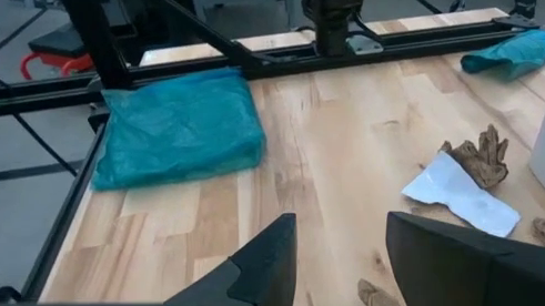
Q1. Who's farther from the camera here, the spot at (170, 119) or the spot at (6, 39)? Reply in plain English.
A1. The spot at (6, 39) is more distant.

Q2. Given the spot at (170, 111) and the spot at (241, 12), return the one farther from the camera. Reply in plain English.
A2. The more distant is the spot at (241, 12).

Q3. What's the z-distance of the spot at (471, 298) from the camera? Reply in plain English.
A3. 59 millimeters.

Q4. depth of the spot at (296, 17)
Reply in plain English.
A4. About 2560 millimeters.

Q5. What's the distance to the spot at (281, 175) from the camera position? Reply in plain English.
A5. Approximately 429 millimeters.

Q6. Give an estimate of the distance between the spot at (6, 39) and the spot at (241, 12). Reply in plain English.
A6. It's about 1920 millimeters.

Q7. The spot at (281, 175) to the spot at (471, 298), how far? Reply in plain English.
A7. Around 370 millimeters, point to point.

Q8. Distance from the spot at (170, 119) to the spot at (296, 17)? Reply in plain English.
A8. I get 2263 millimeters.

